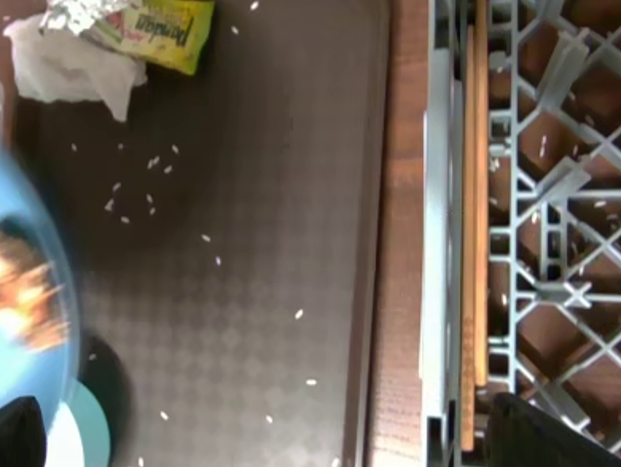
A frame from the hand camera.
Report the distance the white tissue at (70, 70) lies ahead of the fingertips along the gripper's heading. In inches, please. Roughly 13.8 in.
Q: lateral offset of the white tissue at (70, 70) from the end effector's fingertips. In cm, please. Roughly 15.7 cm to the left for the white tissue at (70, 70).
